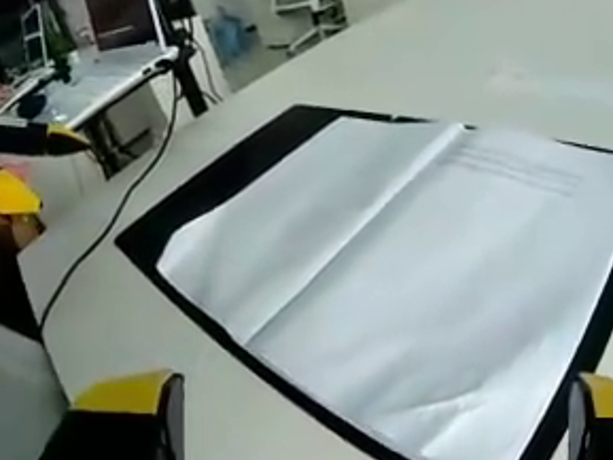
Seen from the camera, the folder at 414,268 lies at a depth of 0.300 m.
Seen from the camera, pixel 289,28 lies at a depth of 3.416 m.
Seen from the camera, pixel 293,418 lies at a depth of 0.254 m.
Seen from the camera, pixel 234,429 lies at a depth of 0.260 m.
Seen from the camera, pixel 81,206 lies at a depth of 0.620 m.
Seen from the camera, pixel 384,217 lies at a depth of 0.352 m.
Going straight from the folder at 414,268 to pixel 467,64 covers 0.396 m.
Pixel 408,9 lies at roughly 0.911 m from the camera.
